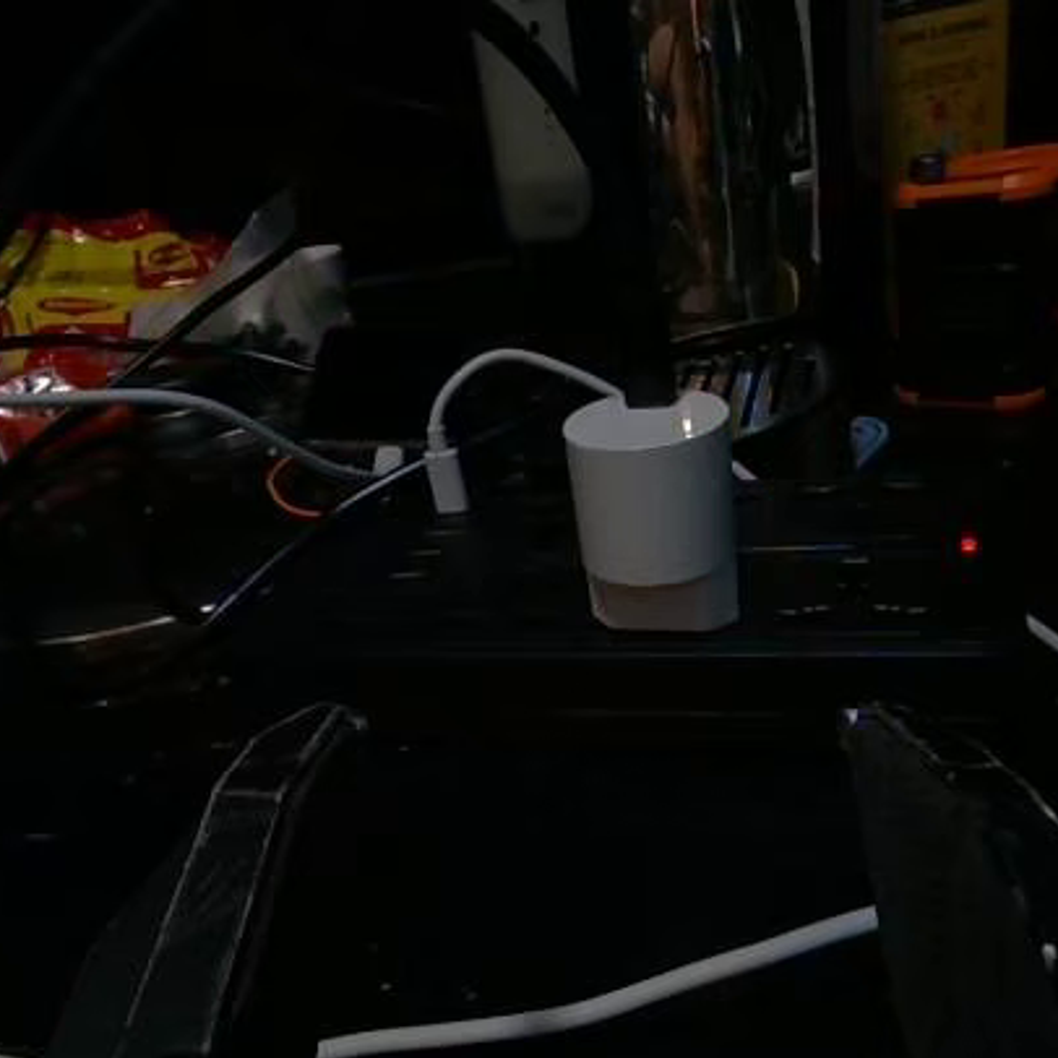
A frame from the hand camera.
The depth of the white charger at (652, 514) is 0.22 m.
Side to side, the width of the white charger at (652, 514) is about 0.03 m.
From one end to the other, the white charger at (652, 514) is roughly 0.05 m.
